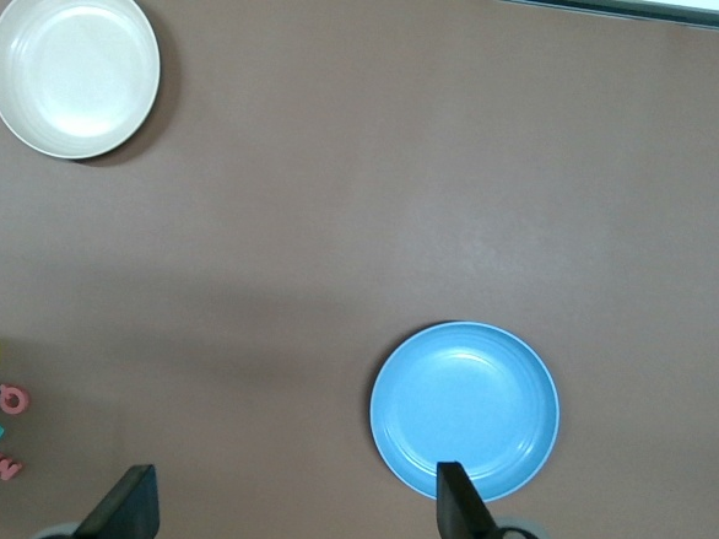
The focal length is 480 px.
(1) Along the approach direction, how far is the blue plate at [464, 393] past the fingertips? Report lengths in inches.
Solution: 13.6 inches
(2) Q: lateral offset of the blue plate from the end effector's fingertips. Report lengths in inches.
Solution: Right 6.4 inches
